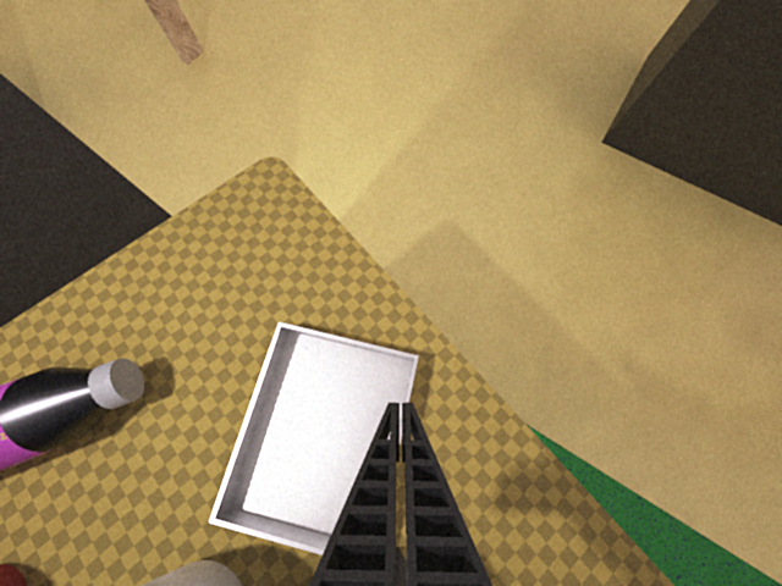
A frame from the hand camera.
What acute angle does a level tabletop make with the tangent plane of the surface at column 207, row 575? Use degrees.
Around 80 degrees
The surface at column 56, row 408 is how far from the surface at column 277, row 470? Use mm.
Around 136 mm
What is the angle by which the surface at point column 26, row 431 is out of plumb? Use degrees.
Around 55 degrees
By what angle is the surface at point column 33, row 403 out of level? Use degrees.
Around 25 degrees
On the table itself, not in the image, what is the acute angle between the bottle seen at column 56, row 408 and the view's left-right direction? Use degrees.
Around 22 degrees
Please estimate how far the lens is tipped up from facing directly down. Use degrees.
Around 17 degrees
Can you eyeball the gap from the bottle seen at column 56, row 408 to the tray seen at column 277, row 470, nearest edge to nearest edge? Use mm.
Around 75 mm
